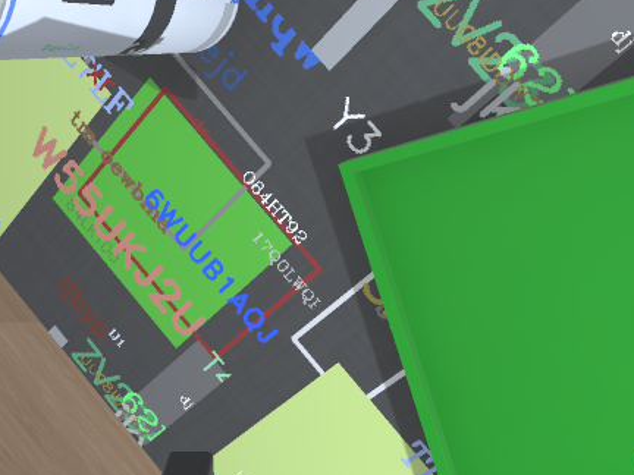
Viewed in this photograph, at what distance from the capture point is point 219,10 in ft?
0.857

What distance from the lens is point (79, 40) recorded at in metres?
0.201

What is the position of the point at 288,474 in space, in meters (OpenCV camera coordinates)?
(-0.015, 0.120, 0.339)

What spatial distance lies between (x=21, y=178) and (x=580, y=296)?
0.933 feet

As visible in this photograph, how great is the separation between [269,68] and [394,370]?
14.7 centimetres

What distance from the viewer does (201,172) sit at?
1.011 ft

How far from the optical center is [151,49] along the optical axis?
0.245 metres

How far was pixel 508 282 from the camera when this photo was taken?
267 millimetres

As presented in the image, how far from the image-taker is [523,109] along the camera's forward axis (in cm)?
24.4

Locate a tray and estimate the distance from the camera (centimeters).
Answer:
(574,318), 26.1 centimeters

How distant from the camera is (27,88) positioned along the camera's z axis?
1.091ft

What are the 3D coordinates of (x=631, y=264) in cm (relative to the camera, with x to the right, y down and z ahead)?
(11.9, 1.0, 24.7)

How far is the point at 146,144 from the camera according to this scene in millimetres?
315

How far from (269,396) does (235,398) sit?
0.78 inches
